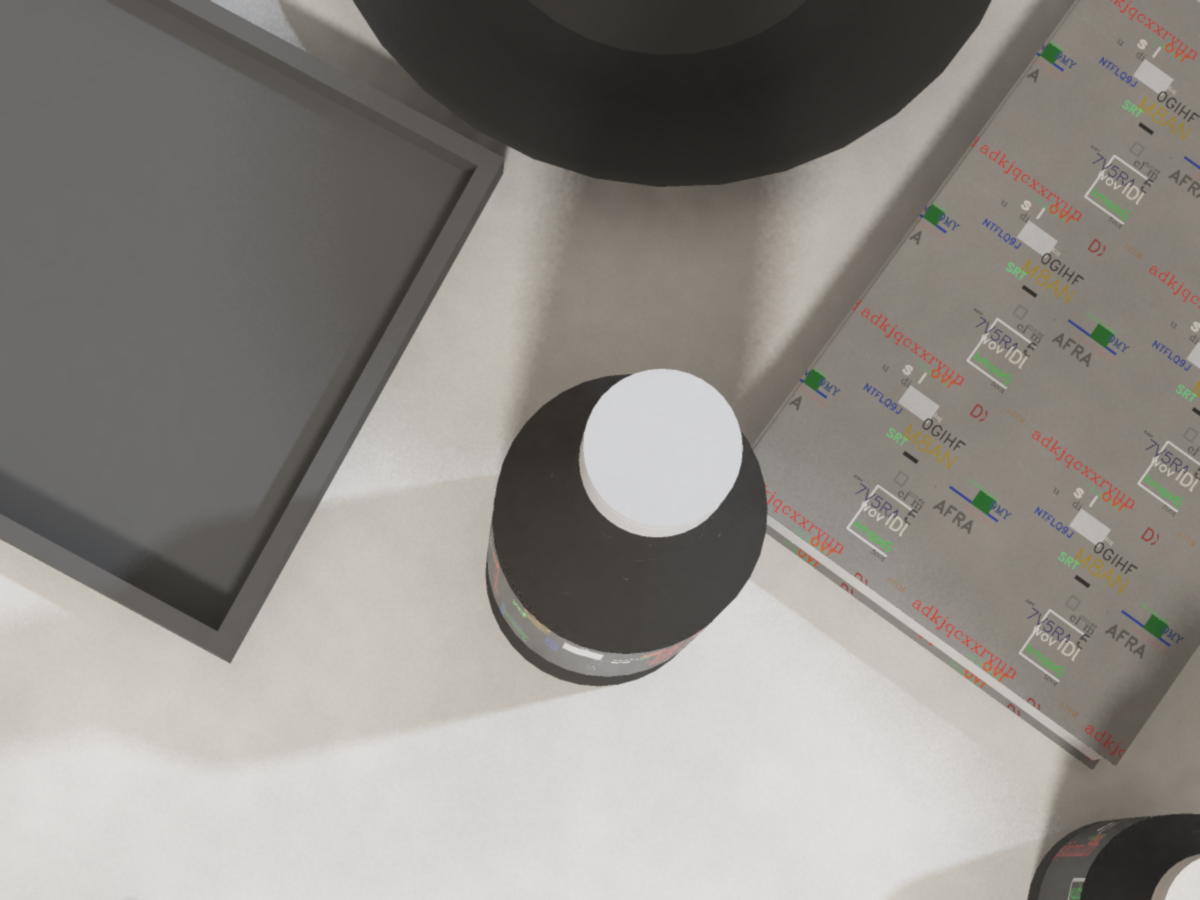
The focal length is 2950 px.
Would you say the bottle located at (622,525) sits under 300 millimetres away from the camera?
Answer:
No.
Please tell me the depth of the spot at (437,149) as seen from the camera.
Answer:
785 millimetres.
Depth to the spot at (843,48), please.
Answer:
795 millimetres.
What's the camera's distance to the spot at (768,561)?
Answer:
785 millimetres.
